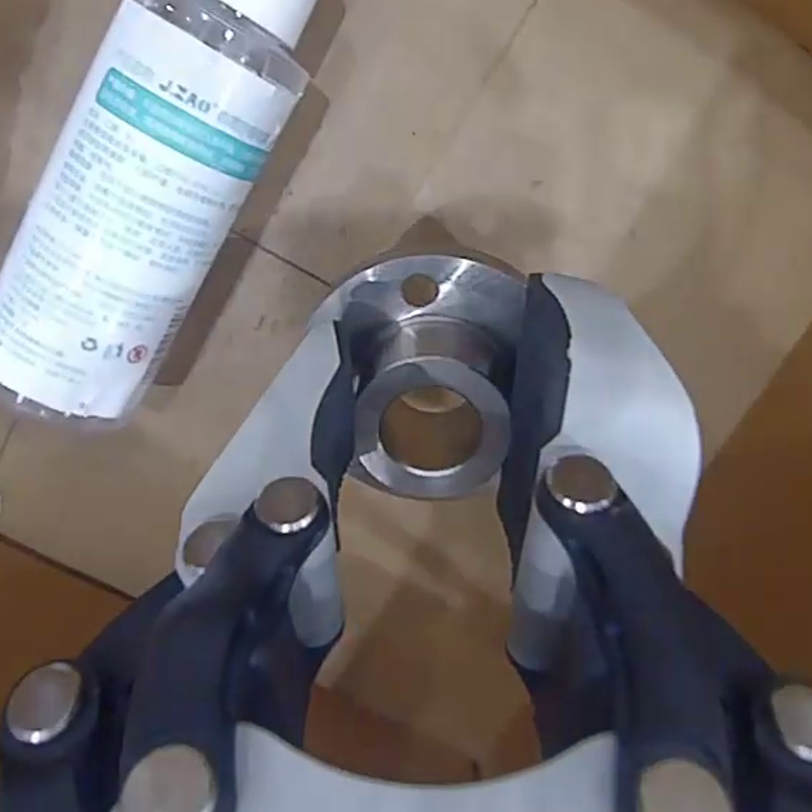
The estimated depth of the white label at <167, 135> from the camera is 13.2 cm.
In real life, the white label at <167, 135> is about 8.1 cm long.
